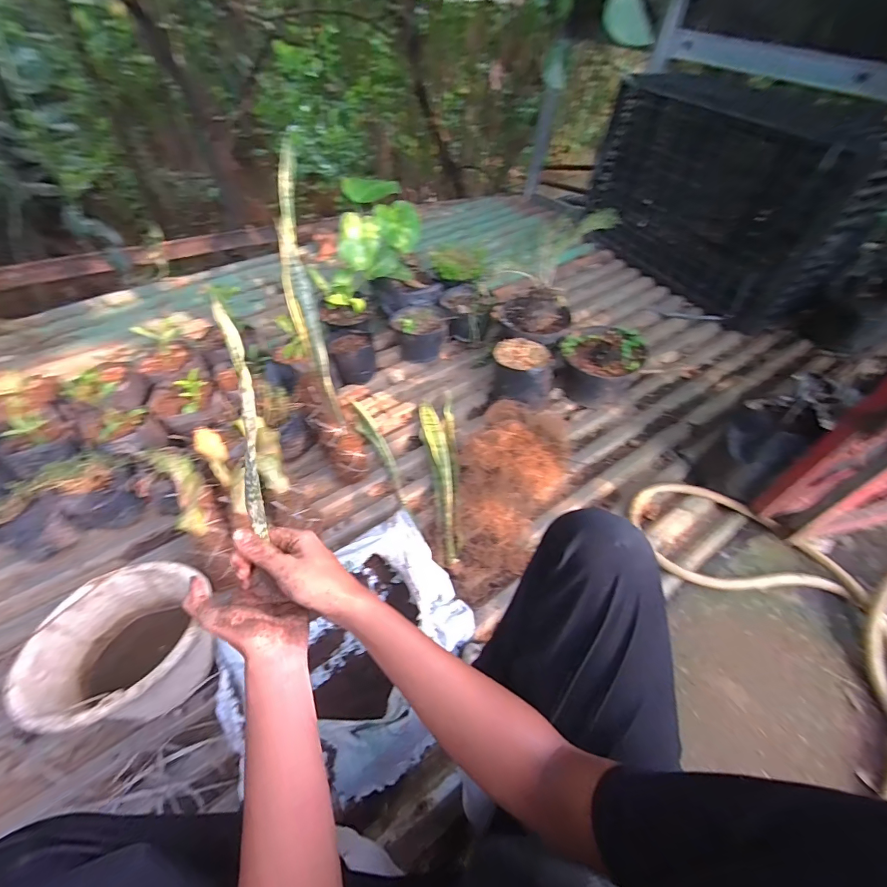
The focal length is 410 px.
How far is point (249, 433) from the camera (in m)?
0.37
